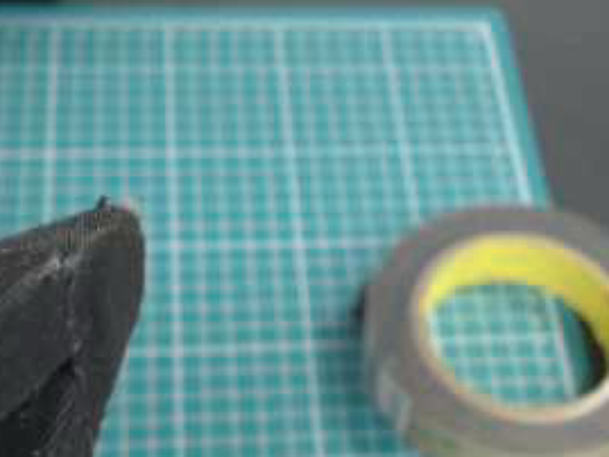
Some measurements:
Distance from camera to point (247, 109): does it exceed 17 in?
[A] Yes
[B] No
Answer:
[A]
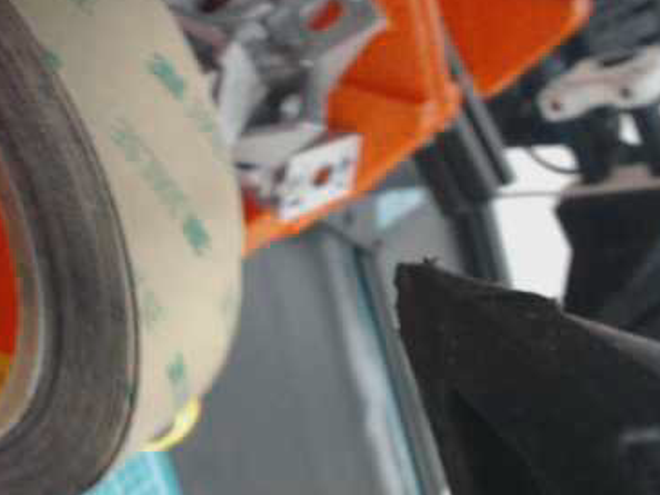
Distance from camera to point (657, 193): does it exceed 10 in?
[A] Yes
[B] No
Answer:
[A]
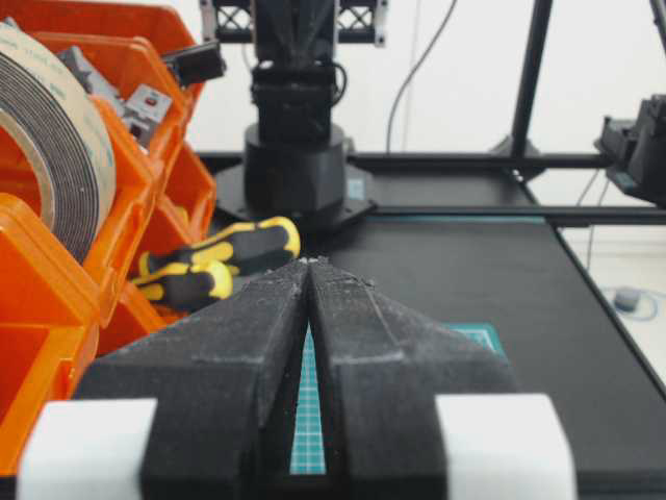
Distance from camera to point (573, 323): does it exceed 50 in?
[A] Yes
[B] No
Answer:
[B]
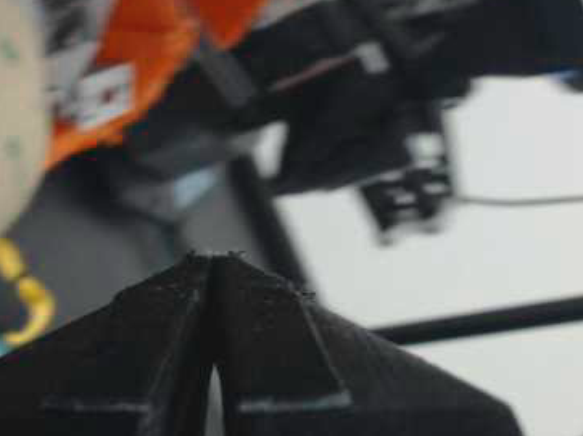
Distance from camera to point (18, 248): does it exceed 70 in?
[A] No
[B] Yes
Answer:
[A]
